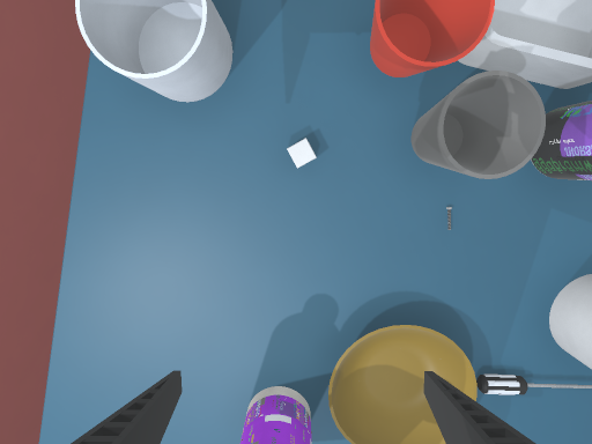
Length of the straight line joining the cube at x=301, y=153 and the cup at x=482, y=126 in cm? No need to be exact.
16
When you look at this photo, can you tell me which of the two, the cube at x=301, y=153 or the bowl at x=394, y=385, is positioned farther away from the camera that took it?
bowl
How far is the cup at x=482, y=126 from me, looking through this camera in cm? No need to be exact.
31
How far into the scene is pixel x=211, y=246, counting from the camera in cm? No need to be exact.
37
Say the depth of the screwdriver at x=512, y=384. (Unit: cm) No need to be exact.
37
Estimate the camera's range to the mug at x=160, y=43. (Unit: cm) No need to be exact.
33
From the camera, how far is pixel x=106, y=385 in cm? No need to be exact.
39
